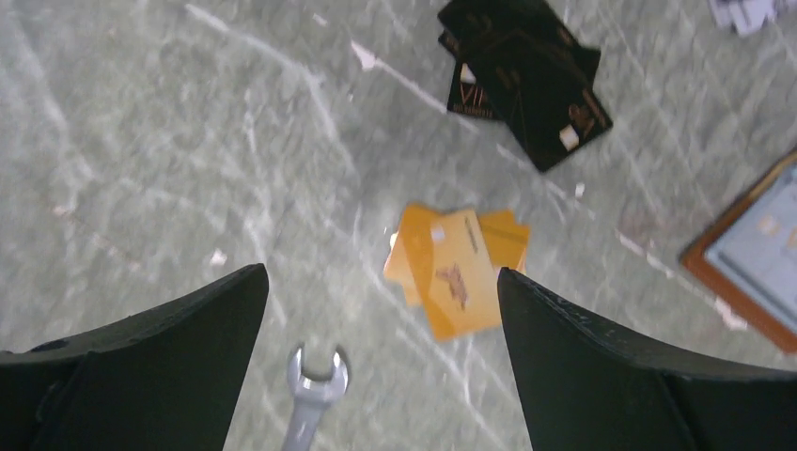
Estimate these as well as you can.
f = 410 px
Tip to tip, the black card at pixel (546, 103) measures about 3 inches.
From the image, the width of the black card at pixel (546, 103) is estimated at 2 inches.
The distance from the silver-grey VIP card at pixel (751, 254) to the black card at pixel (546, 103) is 6 inches.
